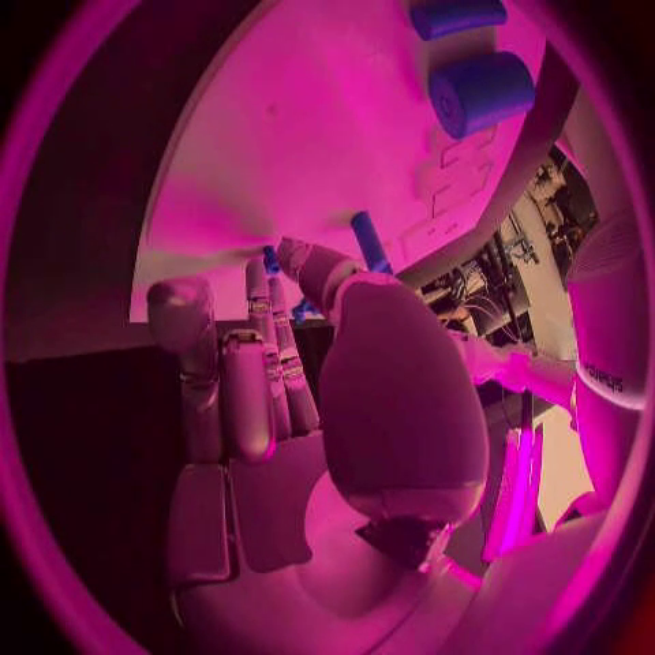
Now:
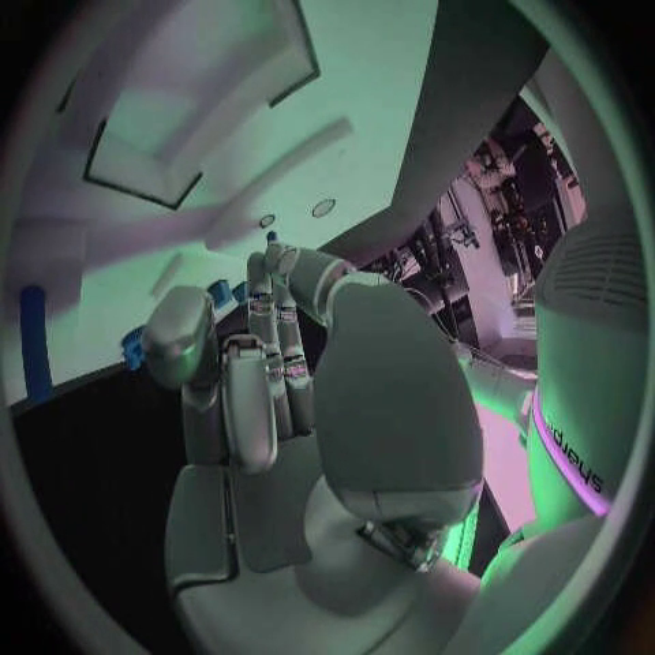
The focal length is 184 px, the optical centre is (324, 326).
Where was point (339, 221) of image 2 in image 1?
[449, 237]
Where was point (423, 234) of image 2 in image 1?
[490, 249]
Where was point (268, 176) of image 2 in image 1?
[443, 212]
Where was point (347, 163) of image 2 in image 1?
[467, 207]
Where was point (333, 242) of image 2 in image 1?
[438, 252]
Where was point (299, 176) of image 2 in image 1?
[452, 213]
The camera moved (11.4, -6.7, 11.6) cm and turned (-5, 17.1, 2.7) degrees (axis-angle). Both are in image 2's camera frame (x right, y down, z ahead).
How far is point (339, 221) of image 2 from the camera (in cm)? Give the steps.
Same point in image 1: (449, 237)
Lens distortion: too large to triangulate
Depth ≈ 19.8 cm
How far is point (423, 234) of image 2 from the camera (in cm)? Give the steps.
Same point in image 1: (490, 249)
Lens distortion: too large to triangulate
Depth ≈ 50.2 cm
